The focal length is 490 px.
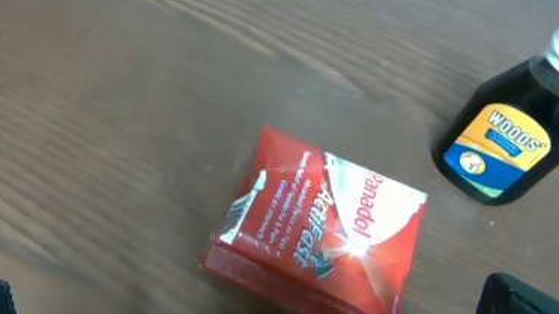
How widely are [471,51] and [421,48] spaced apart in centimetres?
4.0

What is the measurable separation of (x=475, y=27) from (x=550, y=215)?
6.55 inches

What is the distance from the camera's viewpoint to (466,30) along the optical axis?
0.39 metres

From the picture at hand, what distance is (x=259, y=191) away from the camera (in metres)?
0.22

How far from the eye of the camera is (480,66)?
0.36 m

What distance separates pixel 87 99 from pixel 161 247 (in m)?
0.10

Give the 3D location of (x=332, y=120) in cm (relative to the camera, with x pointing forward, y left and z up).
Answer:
(29.8, -3.1, 2.2)

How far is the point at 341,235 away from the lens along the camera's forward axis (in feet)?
0.70

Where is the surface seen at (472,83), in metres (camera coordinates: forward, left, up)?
(0.348, -0.133, 0.051)

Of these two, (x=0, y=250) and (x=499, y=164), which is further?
(x=499, y=164)

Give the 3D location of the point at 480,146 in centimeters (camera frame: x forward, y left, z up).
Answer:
(26.1, -10.2, 0.6)

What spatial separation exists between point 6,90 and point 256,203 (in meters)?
0.16

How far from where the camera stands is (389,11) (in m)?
0.38

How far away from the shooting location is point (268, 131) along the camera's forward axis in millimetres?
244

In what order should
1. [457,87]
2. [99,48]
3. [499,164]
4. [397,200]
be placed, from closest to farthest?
[397,200], [499,164], [99,48], [457,87]

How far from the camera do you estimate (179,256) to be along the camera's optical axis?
22.6 centimetres

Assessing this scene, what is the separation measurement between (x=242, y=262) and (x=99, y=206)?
0.08 meters

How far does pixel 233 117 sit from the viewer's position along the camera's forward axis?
0.28 meters

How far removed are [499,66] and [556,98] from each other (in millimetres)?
151

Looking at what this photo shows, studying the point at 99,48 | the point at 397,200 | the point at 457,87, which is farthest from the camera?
the point at 457,87

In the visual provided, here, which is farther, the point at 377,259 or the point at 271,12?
the point at 271,12

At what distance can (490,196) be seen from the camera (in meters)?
0.28

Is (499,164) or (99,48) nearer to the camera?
(499,164)
